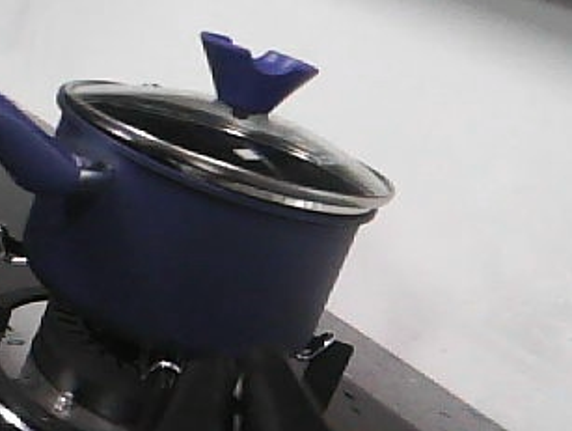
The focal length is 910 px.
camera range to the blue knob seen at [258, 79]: 45 centimeters
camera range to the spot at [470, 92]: 66 centimeters
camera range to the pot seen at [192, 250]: 39 centimeters
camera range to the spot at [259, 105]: 46 centimeters
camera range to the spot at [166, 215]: 39 centimeters
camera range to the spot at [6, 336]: 47 centimeters
